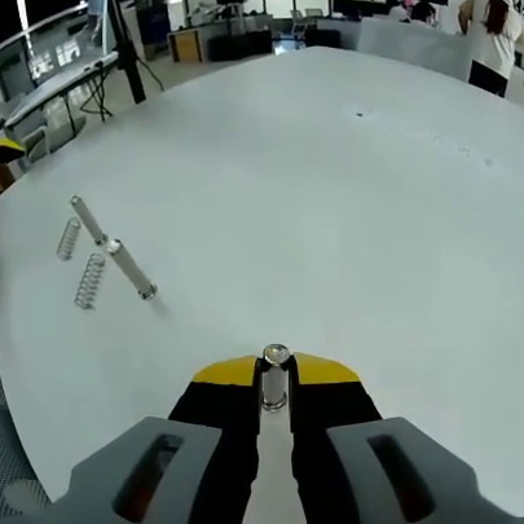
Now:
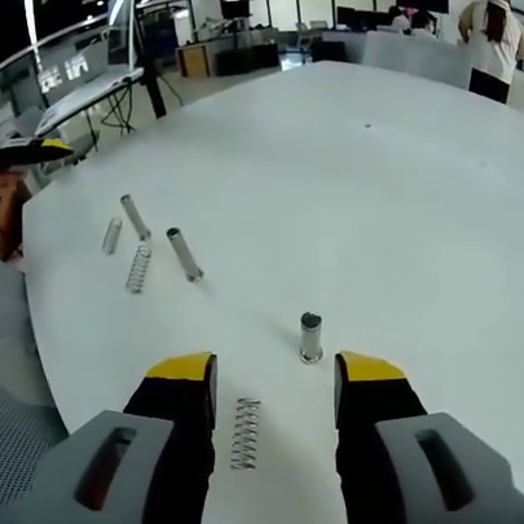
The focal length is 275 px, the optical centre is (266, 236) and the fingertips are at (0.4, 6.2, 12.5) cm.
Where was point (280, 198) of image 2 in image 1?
[256, 196]
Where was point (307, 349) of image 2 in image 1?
[268, 395]
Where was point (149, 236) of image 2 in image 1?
[105, 241]
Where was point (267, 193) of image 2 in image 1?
[241, 190]
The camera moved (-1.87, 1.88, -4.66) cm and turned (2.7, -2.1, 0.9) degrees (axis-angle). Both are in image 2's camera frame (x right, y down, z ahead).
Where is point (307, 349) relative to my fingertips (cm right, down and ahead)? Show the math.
Match in image 1: (268, 395)
Lens distortion: too large to triangulate
Estimated depth ≈ 16.9 cm
Right of the camera ≈ 2.7 cm
Down from the camera ≈ 7.5 cm
From the fingertips = (right, down, depth) − fingertips = (2.7, 7.5, 16.9) − (0.4, 6.2, 12.5) = (2.3, 1.3, 4.4) cm
Is that point where the fingertips would close? no
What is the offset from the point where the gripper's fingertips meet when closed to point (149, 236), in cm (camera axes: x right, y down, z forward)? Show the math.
Match in image 1: (105, 241)
Lens distortion: too large to triangulate
Estimated depth ≈ 30.1 cm
Right of the camera ≈ -13.6 cm
Down from the camera ≈ 0.0 cm
From the fingertips = (right, down, depth) − fingertips = (-13.6, 0.0, 30.1) − (0.4, 6.2, 12.5) = (-14.0, -6.2, 17.6) cm
Is that point where the fingertips would close? no
